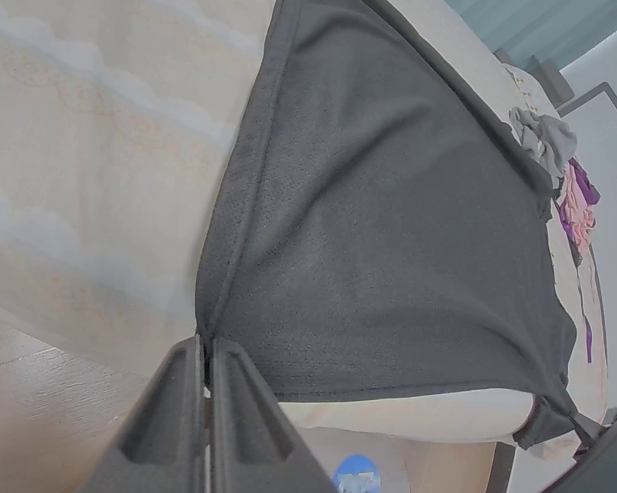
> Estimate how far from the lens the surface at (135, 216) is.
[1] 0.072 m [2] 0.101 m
2
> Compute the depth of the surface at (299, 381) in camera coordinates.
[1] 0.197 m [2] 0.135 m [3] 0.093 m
2
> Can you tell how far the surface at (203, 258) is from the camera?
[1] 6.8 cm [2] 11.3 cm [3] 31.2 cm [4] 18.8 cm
2
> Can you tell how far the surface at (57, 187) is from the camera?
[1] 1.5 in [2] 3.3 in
2
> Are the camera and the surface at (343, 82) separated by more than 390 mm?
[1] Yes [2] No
2
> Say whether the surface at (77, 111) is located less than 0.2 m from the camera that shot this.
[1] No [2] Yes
2
